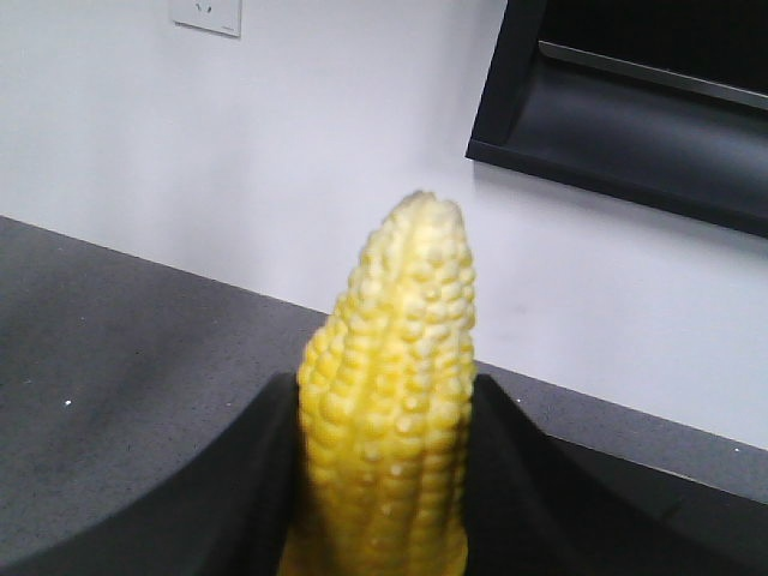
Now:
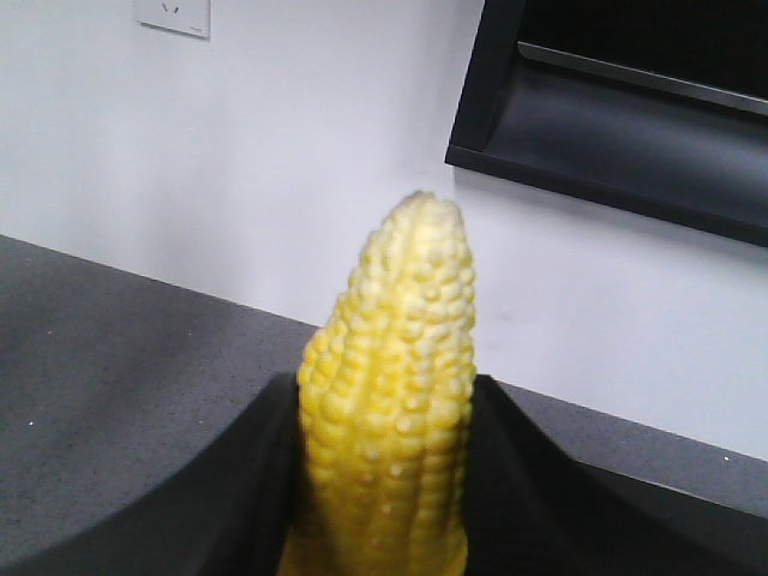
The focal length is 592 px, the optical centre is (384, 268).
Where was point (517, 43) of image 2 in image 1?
[538, 42]
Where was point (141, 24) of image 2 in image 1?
[175, 23]
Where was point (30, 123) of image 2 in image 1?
[65, 117]
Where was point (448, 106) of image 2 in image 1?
[469, 103]
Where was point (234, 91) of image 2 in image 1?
[262, 88]
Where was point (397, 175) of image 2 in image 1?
[418, 170]
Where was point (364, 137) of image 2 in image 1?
[387, 132]
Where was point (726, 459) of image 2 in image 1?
[736, 450]
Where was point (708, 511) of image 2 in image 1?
[718, 499]
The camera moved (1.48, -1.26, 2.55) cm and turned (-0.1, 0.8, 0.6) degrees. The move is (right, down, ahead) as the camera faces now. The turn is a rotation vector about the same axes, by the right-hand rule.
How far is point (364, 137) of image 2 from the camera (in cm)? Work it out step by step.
Same point in image 1: (387, 132)
Lens distortion: small
Corrected for the turn = (387, 132) rotated by (0.1, -0.8, -0.6) degrees = (377, 131)
Disparity in x = 377 - 364 = 13 px
Pixels from centre = 377 - 384 = -7 px
Depth = (focal length * move right - pixels from centre * move ahead) / disparity = (592 * 1.48 - (-7) * 2.55) / 13 = (876.16 - (-17.85)) / 13 = 894.01 / 13 = 68.8 cm
